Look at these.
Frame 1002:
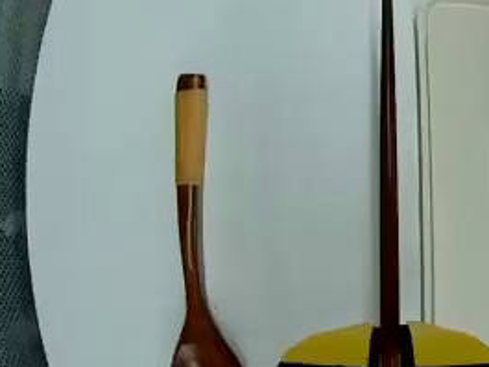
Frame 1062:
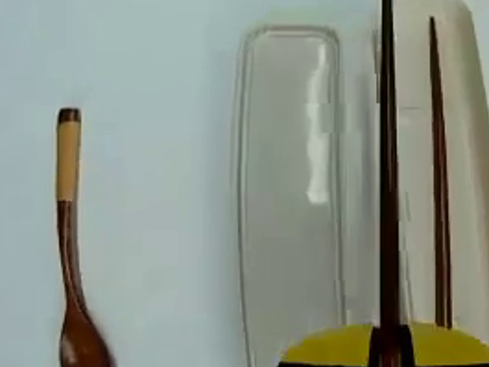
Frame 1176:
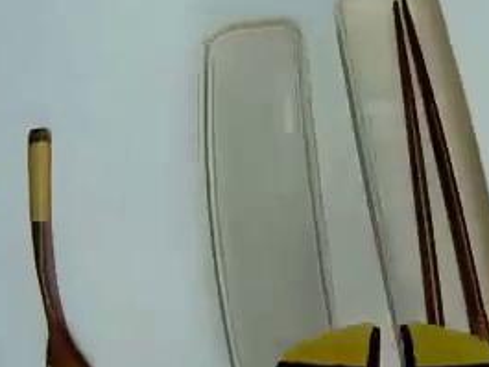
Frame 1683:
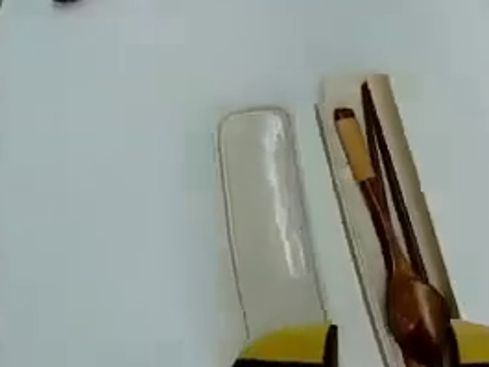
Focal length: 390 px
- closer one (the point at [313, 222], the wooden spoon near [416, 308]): wooden spoon near [416, 308]
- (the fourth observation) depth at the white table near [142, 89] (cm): 30.2
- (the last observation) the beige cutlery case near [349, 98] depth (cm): 27.2
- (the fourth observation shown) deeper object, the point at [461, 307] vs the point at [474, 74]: point at [474, 74]
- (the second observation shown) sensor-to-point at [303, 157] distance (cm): 20.1
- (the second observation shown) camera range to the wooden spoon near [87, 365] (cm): 20.2
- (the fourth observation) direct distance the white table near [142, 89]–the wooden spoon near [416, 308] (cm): 25.5
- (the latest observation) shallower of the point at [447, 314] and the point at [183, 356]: point at [447, 314]
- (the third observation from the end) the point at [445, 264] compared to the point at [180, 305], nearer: point at [445, 264]
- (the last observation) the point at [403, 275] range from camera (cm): 22.4
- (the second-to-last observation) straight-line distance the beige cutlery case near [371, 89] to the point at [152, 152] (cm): 12.0
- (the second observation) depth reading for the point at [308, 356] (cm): 9.4
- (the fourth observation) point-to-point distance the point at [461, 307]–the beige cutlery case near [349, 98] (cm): 17.2
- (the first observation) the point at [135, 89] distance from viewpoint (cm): 21.1
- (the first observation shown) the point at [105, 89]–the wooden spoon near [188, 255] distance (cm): 10.9
